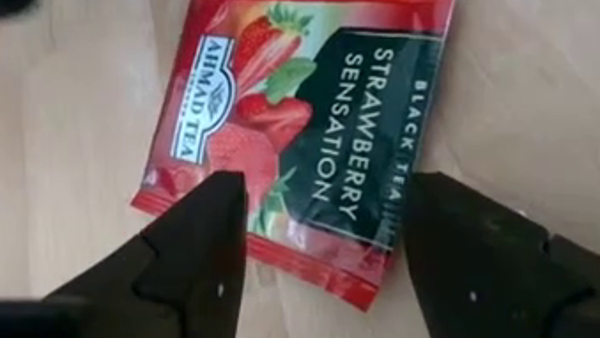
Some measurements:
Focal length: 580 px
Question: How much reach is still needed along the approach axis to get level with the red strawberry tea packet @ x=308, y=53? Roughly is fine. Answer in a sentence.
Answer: In the gripper's forward direction, the gap from the tips to the red strawberry tea packet @ x=308, y=53 measures 2 cm.

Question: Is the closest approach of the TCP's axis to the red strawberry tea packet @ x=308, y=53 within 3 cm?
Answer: yep

